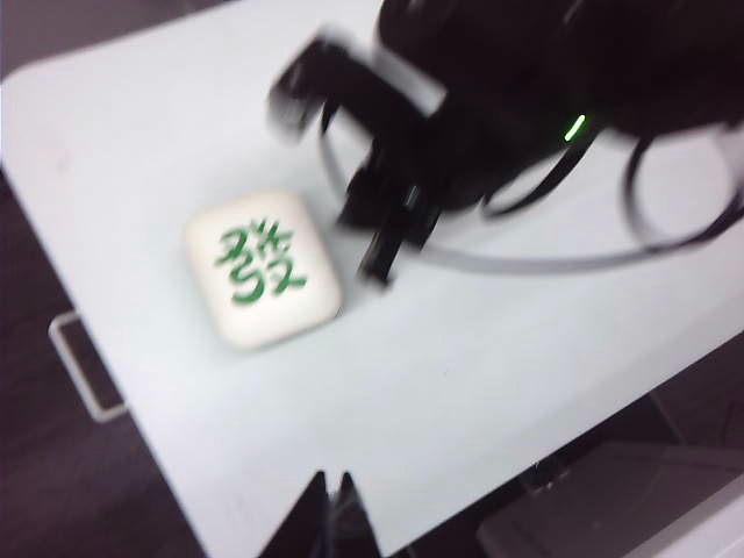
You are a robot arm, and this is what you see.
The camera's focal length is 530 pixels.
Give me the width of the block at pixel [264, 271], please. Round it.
I'd put it at 3in.
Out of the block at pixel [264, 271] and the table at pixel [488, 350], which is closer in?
The block is closest.
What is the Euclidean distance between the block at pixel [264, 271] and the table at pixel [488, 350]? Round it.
Estimated: 7in.
